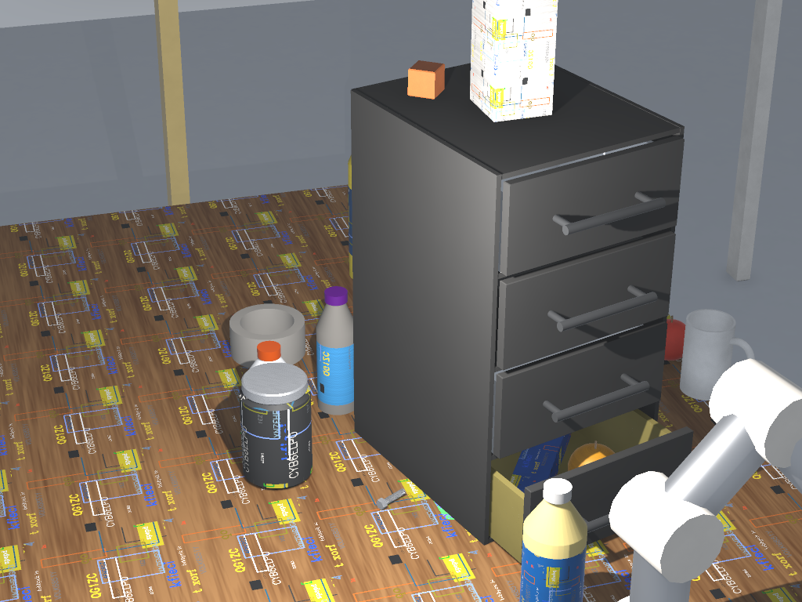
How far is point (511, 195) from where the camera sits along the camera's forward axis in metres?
1.698

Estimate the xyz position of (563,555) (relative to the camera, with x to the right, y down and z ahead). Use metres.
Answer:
(0.171, 0.268, 1.720)

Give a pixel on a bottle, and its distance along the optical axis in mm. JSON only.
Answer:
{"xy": [335, 354], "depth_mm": 2122}

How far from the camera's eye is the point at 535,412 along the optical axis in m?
1.852

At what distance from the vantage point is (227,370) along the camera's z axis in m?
2.268

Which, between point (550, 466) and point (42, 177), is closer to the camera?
point (550, 466)

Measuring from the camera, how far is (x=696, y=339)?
2168mm

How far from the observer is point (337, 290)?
2112mm

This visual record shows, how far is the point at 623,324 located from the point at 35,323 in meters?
0.940

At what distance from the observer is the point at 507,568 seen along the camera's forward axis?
6.150 feet

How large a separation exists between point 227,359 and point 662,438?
0.677 metres

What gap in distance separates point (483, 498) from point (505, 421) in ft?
0.360

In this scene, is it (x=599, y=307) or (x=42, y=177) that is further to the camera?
(x=42, y=177)

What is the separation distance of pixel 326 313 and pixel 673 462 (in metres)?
0.490

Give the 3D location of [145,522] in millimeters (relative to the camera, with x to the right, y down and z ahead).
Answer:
(-305, 264, 1951)

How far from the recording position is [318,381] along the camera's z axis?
2.161m

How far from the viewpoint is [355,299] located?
6.669ft

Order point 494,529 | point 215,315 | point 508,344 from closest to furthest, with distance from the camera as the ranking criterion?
point 508,344 → point 494,529 → point 215,315
